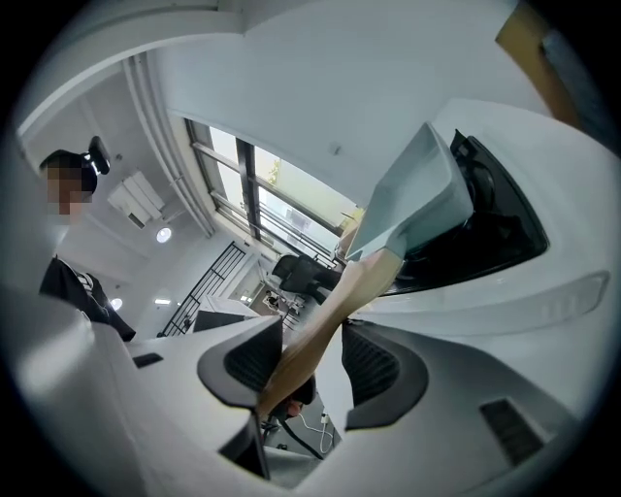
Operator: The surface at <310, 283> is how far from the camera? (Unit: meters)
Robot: That's 1.607 meters.
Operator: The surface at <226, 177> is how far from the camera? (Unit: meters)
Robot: That's 2.934 meters.
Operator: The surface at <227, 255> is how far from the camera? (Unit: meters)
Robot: That's 5.472 meters.
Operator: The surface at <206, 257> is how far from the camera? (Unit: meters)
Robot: That's 5.139 meters.
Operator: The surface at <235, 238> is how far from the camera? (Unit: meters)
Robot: That's 5.105 meters.
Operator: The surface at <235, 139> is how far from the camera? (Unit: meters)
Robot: That's 1.943 meters.
